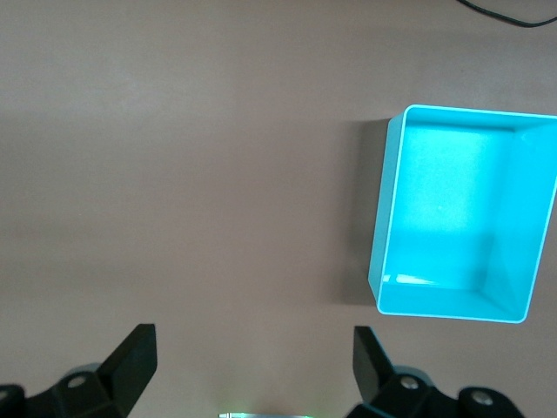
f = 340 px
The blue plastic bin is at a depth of 0.594 m.
